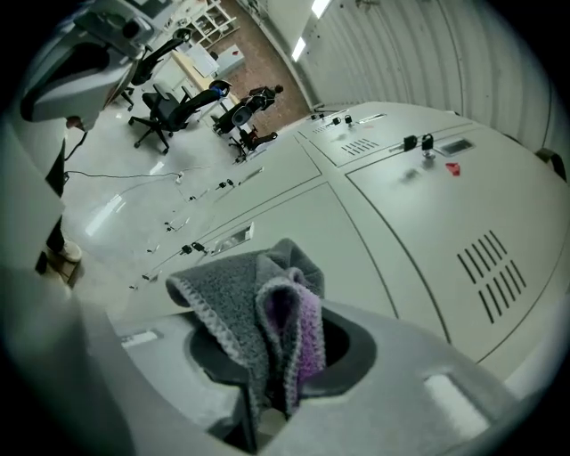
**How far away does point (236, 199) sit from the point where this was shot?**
~37.5 centimetres

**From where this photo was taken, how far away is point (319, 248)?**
~14.6 centimetres

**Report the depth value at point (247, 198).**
~33.7 centimetres

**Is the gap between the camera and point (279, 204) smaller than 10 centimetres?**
No

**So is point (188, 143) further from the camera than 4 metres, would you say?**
No

